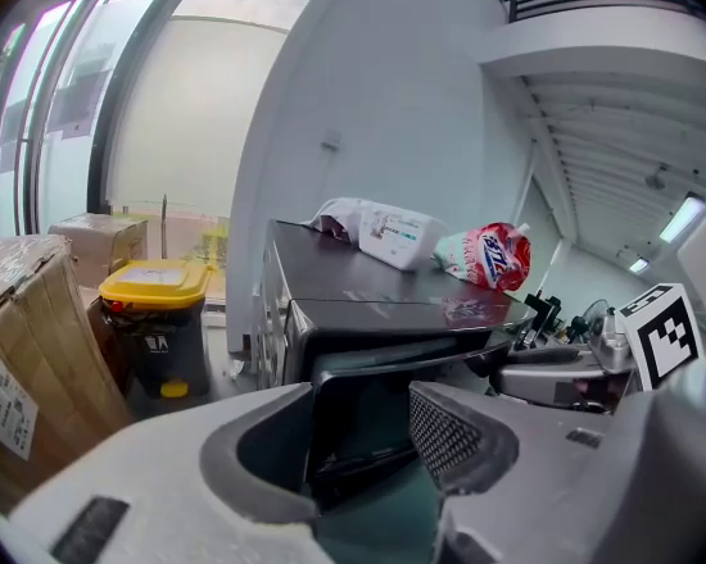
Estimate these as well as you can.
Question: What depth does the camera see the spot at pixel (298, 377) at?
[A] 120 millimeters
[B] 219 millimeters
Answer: [A] 120 millimeters

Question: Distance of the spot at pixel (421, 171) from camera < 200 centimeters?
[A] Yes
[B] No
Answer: [A] Yes

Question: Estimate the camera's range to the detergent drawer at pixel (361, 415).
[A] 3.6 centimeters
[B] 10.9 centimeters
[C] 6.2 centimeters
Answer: [B] 10.9 centimeters

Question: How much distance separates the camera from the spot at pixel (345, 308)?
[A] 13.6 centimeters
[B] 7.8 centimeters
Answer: [A] 13.6 centimeters

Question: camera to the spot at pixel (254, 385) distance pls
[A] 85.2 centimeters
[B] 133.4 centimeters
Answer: [A] 85.2 centimeters

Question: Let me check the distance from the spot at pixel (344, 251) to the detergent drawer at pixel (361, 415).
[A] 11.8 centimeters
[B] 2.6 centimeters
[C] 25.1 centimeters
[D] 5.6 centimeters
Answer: [C] 25.1 centimeters

